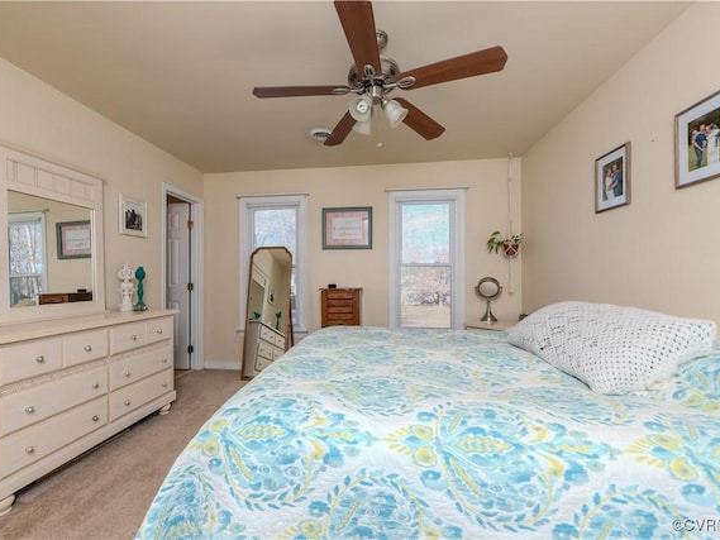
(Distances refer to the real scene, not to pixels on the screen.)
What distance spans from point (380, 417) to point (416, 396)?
0.60 ft

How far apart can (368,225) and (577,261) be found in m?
2.03

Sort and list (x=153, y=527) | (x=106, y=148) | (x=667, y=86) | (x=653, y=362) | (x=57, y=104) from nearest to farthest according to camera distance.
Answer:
(x=153, y=527) < (x=653, y=362) < (x=667, y=86) < (x=57, y=104) < (x=106, y=148)

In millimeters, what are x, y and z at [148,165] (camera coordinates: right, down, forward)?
(-2020, -1001, 3013)

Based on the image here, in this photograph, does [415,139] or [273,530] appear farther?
[415,139]

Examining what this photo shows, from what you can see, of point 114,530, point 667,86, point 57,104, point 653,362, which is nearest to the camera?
point 653,362

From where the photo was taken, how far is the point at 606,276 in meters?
2.23

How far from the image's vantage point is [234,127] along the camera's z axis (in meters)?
2.71

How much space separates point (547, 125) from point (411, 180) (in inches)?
53.3

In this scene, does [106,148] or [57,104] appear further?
[106,148]

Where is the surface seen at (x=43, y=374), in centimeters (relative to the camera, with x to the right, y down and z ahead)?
(-173, 57, 170)

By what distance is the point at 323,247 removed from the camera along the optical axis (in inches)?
151

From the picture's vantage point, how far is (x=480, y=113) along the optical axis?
102 inches

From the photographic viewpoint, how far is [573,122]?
2.58 meters

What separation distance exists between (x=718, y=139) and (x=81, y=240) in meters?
3.69

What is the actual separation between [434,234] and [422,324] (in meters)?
1.05

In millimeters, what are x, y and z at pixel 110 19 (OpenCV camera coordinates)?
(-1228, -1231, 1545)

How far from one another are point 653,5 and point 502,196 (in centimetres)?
211

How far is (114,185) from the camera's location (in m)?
2.63

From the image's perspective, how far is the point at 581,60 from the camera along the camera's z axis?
1.96 meters

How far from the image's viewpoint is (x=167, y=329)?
2.72 m

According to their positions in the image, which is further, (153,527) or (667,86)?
(667,86)

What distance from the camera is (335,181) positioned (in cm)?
382
